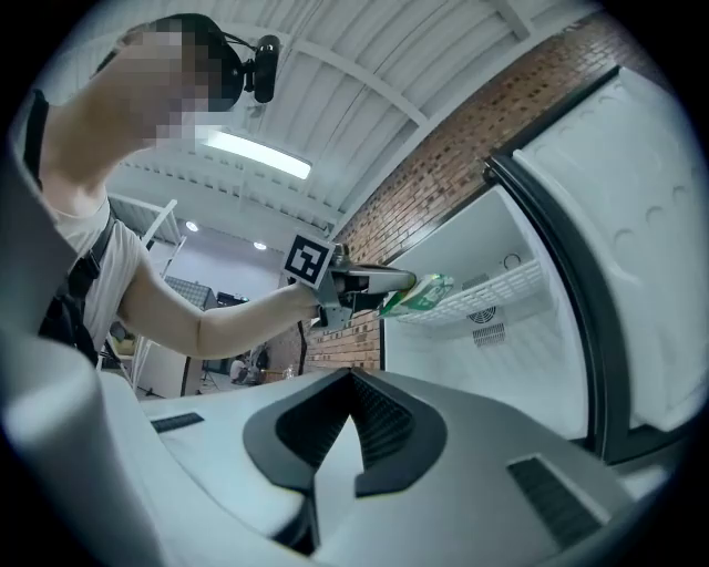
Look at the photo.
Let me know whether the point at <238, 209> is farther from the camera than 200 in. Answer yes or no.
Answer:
No
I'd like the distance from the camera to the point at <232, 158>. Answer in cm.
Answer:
146.1
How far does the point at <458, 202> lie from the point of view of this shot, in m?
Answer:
0.692
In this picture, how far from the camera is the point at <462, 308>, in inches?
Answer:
14.0
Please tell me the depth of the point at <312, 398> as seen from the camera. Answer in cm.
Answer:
7.0
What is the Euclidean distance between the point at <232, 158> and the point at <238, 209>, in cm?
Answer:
67.6
